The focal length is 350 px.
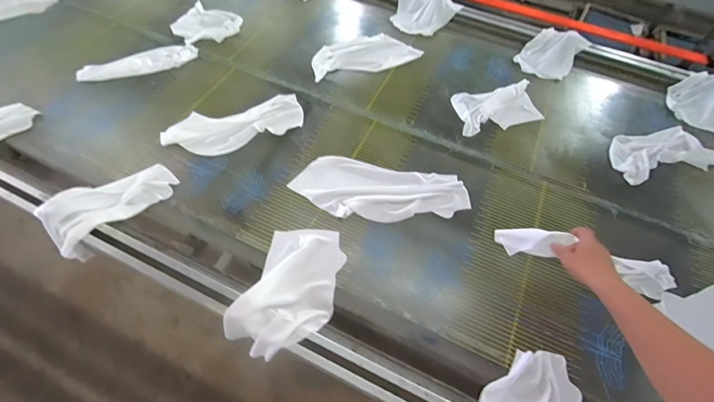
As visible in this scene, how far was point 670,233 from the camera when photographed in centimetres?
94.5

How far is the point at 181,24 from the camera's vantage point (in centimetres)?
122.8

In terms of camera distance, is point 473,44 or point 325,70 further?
point 473,44

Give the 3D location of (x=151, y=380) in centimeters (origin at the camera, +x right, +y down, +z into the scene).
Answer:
(-79.1, 68.9, 133.9)

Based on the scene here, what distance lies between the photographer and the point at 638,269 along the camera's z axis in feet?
2.742

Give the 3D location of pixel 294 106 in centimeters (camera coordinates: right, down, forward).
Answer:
(-18.7, -28.1, 104.0)

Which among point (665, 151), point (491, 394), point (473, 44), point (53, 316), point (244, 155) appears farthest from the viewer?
point (53, 316)

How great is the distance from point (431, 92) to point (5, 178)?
3.815 ft

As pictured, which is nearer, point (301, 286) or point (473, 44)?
point (301, 286)

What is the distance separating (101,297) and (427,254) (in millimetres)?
1475

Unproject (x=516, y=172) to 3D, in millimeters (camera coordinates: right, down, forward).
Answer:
(443, -81, 972)

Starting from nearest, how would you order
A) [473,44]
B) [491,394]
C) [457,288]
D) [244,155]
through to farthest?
1. [491,394]
2. [457,288]
3. [244,155]
4. [473,44]

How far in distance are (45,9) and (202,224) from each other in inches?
45.98

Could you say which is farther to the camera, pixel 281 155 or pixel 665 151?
pixel 665 151

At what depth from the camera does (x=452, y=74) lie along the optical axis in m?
1.191

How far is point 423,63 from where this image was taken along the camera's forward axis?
1.202m

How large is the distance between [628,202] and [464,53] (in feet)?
2.380

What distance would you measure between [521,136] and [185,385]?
1504 mm

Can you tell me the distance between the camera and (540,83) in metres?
1.196

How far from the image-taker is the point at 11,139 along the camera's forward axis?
940 millimetres

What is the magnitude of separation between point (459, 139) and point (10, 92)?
1.337m

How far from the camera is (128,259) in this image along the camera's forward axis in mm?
753

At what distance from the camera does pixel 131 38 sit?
121.7 centimetres
